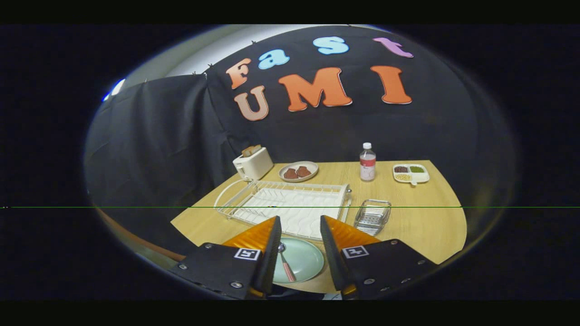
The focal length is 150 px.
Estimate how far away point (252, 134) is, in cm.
114.0
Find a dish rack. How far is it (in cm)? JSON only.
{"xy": [297, 202], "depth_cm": 55.3}
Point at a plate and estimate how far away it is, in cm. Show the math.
Location: (311, 165)
Opposite edges: (279, 177), (317, 166)
Apparent size = sqrt((317 - 279)**2 + (177 - 166)**2) = 40 px
Physical size ~ 21.0 cm
Distance = focal length * physical size / apparent size = 150 * 21.0 / 40 = 78.8 cm
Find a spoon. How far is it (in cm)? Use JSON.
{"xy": [291, 273], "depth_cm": 26.9}
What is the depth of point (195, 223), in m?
0.535
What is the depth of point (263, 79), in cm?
79.9
